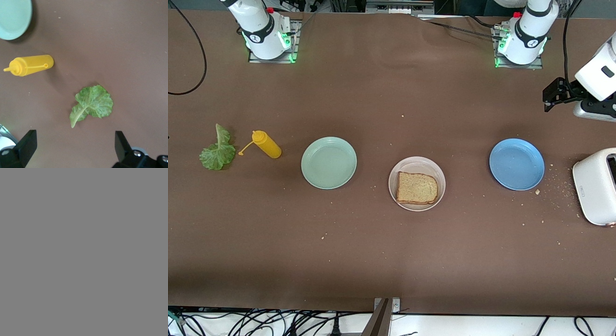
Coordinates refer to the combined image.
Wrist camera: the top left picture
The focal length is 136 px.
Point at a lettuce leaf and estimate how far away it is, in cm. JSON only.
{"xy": [92, 104], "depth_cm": 43.7}
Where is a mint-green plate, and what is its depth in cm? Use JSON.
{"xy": [6, 17], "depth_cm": 46.1}
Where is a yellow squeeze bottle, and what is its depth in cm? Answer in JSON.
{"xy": [31, 65], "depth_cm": 33.4}
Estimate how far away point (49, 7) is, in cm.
41.4
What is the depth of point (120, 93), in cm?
41.9
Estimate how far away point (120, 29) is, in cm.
37.4
